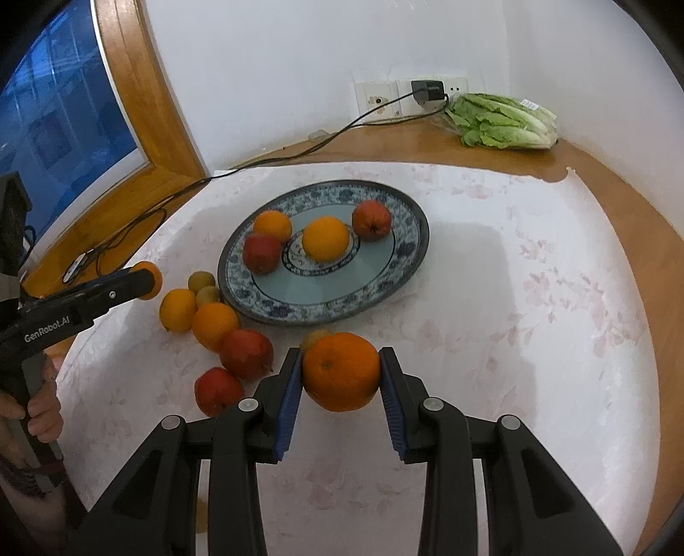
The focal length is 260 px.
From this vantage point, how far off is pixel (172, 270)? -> 0.255 m.
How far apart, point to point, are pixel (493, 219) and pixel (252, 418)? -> 0.240 m.
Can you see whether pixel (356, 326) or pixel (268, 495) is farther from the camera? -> Pixel (356, 326).
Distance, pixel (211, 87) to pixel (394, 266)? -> 0.468 m.
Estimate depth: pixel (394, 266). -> 0.185 m.
